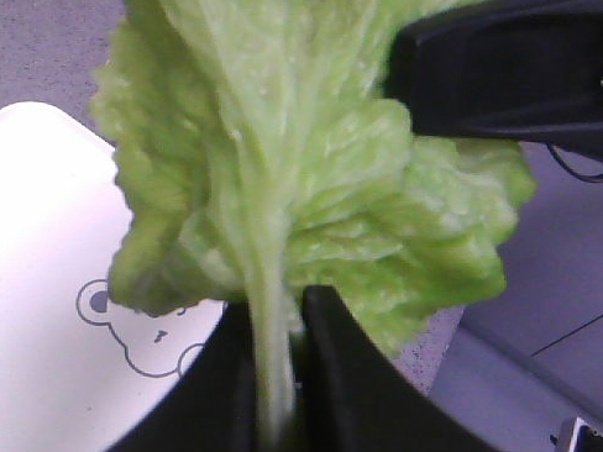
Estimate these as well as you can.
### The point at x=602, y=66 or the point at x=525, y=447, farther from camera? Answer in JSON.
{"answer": "point at x=525, y=447"}

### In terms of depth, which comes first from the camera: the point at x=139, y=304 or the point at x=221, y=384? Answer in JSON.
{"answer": "point at x=221, y=384"}

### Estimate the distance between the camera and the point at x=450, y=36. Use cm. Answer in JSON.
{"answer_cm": 12.5}

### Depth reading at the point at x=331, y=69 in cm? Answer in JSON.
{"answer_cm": 11.2}

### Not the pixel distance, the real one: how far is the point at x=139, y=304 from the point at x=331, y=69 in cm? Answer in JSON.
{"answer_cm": 5.9}

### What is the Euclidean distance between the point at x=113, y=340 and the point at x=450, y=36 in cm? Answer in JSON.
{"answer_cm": 36.7}

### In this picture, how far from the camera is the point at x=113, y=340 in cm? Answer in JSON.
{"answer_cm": 43.2}

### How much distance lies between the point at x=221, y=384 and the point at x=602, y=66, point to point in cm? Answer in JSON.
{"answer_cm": 12.5}

